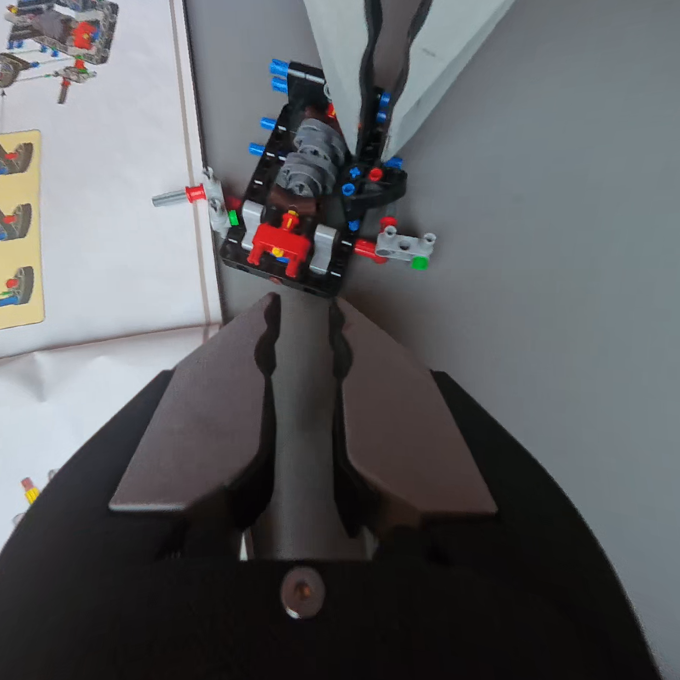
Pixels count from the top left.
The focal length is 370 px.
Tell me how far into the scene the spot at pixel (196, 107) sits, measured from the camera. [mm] Its depth is about 179 millimeters.
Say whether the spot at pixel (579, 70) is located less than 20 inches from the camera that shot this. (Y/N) Y
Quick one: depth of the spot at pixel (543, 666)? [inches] It's 1.8 inches away.
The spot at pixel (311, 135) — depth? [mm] About 154 millimeters.
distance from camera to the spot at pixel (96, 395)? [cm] Roughly 14.0 centimeters.
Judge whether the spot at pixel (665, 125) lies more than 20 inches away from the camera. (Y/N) N
